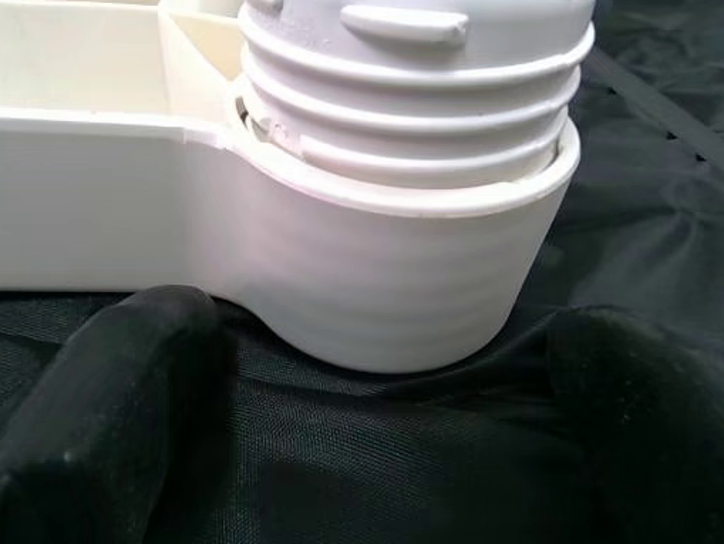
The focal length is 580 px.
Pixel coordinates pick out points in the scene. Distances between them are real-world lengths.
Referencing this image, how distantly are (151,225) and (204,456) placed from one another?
39mm

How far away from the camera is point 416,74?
0.07 m

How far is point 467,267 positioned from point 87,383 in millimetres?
53

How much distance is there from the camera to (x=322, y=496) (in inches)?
3.30

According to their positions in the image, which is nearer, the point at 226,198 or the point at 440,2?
the point at 440,2

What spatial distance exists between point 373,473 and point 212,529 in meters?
0.02

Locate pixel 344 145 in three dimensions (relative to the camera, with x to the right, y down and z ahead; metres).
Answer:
(-0.002, -0.016, 0.073)

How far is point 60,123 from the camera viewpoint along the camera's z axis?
7.5cm

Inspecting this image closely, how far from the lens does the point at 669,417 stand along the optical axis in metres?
0.07

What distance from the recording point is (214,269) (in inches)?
4.06

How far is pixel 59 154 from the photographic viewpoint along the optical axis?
0.08 meters

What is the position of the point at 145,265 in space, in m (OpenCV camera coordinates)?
(-0.039, -0.001, 0.103)

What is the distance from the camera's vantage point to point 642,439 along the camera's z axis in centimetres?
7.3

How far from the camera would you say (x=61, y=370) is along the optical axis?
0.201 feet

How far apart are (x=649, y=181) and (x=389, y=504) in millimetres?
133

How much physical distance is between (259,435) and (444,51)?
0.06m

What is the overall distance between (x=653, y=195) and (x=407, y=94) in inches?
4.89

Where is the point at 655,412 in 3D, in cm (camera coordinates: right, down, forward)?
(3.5, 1.7, 7.1)

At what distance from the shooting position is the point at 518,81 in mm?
70
